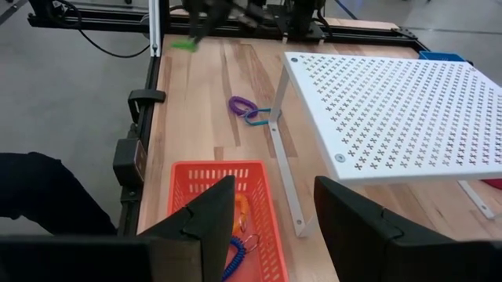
**Question:** Where is the blue coil left-right relative to the gripper fingers, and how far?
**Answer:** left 2.8 centimetres

**Question:** I'm aiming for the orange tray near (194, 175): left or right from here?
**Answer:** left

**Question:** would 8 centimetres of forward travel leave the gripper short of the orange tray
**Answer:** yes

**Question:** How far must you still advance to be level with the blue coil?
**Answer:** 14.0 centimetres

**Question:** In the end effector frame, what up/down move lines me up with the blue coil?
**Answer:** down 15.7 centimetres

